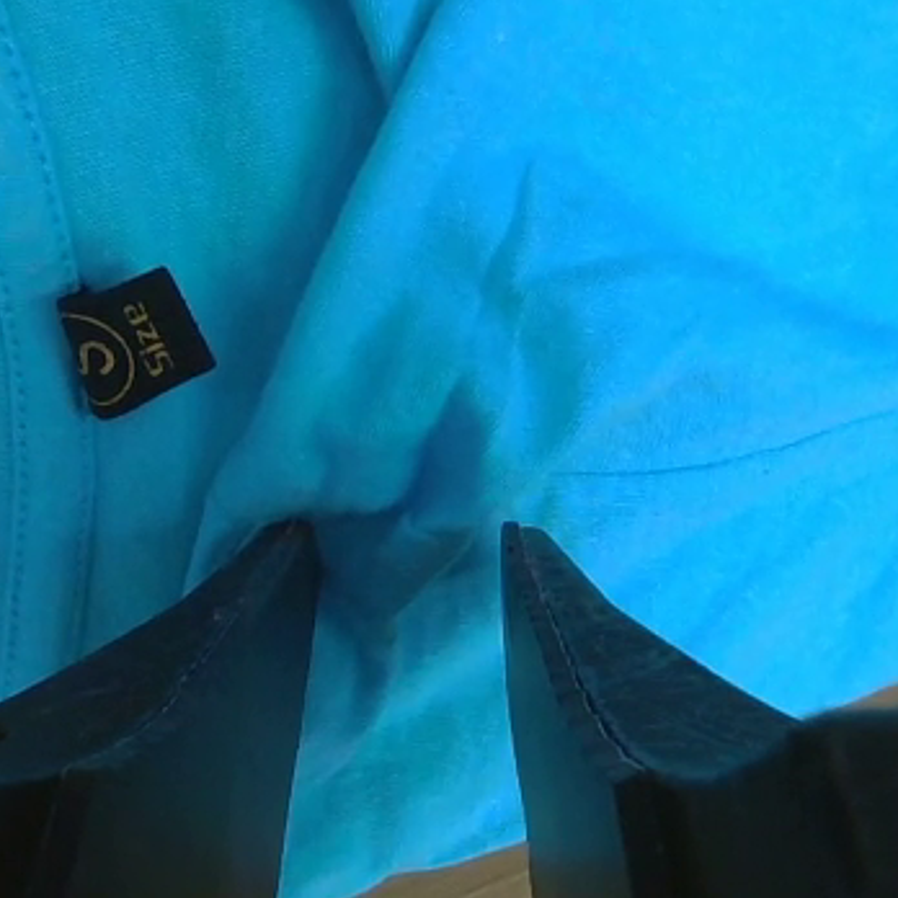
Query: Turning the photo upside down by flipping it top to bottom, on which side would the t-shirt at pixel x=772, y=187 appear, left or right?
Result: right
Query: Suppose a fan blew on the t-shirt at pixel x=772, y=187 from the side that faces the centre of the picture. Which way would it get pushed, left or right?
Result: right
